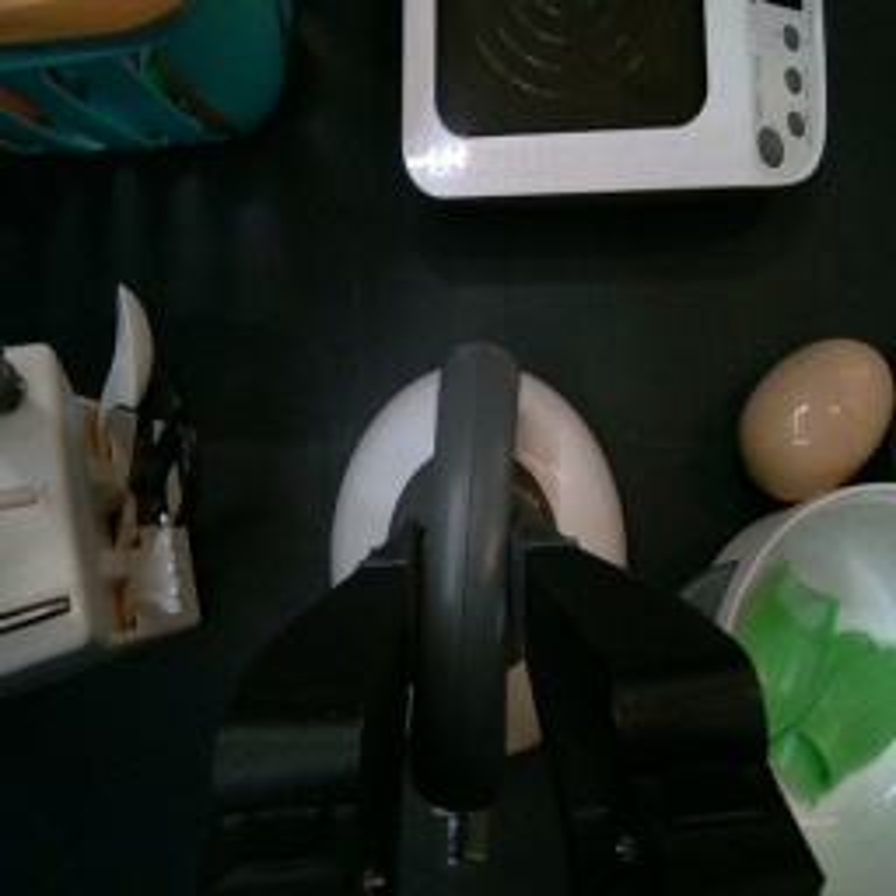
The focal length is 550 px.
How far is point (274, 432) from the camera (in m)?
0.261
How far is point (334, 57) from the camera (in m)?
0.270
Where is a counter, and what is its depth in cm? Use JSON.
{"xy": [316, 264], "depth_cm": 26.4}
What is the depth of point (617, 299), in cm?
25.2
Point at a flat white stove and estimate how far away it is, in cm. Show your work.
Pixel: (614, 96)
Edges: (404, 99), (824, 99)
Size in pixels = 824 - 404 = 420 px
Physical size: about 17.5 cm
Distance from the camera = focal length * physical size / size in pixels = 550 * 17.5 / 420 = 22.9 cm
